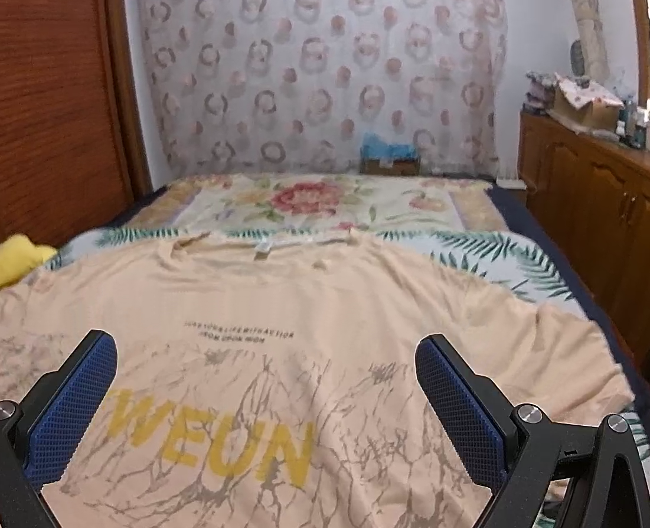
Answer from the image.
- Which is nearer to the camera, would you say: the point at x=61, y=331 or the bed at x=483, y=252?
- The point at x=61, y=331.
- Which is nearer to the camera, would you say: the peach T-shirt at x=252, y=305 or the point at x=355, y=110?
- The peach T-shirt at x=252, y=305.
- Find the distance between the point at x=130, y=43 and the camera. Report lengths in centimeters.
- 179.6 centimeters.
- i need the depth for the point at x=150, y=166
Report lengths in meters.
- 2.231 meters.
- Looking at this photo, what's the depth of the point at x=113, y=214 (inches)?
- 48.2 inches.
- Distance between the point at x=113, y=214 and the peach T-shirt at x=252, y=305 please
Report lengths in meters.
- 1.180 meters.
